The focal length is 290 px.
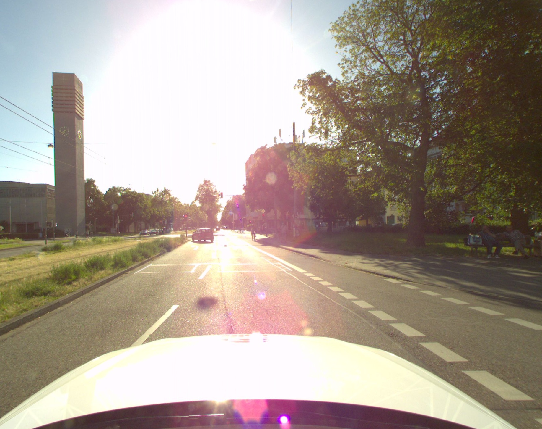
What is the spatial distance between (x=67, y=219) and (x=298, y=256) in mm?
71798

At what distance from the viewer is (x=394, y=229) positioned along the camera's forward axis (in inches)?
1526

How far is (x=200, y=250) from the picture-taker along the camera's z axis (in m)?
18.4

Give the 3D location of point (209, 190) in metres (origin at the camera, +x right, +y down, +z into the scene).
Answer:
(-17.33, -6.40, 77.34)

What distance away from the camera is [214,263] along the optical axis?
459 inches

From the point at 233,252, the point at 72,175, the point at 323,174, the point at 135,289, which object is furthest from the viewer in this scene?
the point at 72,175

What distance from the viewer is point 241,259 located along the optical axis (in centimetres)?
1329

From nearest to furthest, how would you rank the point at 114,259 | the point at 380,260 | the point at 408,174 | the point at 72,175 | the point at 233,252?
the point at 114,259 < the point at 380,260 < the point at 408,174 < the point at 233,252 < the point at 72,175

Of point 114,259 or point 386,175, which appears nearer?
point 114,259

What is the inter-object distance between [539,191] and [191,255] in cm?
1577

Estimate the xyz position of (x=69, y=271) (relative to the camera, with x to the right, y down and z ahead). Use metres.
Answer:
(-5.92, 1.65, 7.71)

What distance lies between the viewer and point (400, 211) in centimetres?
2264

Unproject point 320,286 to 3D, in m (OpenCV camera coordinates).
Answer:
(1.16, 1.73, 7.09)

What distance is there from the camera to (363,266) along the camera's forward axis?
1036 centimetres

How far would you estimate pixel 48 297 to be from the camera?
535 cm

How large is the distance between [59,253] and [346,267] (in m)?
16.1

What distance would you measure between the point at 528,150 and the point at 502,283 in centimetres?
1004

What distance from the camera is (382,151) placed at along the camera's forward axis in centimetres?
1336

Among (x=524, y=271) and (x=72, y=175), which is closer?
(x=524, y=271)

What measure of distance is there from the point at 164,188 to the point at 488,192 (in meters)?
68.3

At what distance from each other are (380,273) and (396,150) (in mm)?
6389

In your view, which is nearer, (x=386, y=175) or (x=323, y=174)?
(x=386, y=175)

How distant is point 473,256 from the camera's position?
11.8 m
